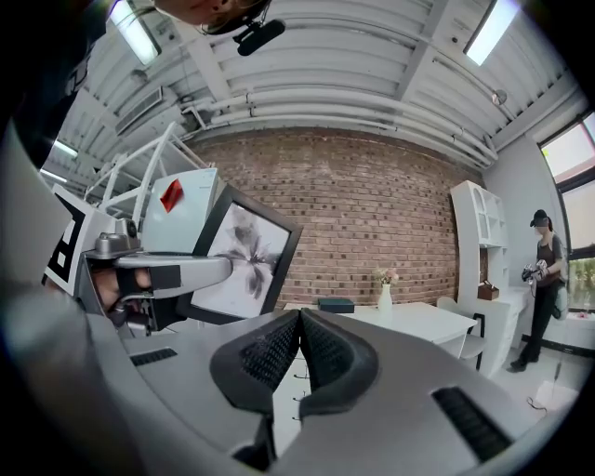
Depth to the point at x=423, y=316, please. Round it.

0.7 metres

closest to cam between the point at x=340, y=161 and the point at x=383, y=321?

the point at x=383, y=321

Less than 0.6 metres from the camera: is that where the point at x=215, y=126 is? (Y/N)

N

